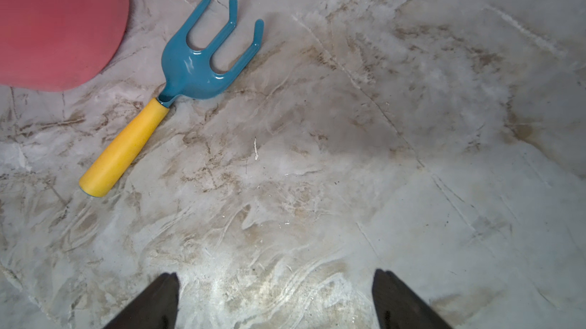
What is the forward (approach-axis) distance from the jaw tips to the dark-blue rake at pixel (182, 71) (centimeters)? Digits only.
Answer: 16.3
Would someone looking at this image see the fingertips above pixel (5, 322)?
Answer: yes
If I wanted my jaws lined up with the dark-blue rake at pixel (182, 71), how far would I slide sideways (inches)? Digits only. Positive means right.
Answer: -3.5
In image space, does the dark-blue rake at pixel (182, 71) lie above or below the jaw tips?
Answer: above
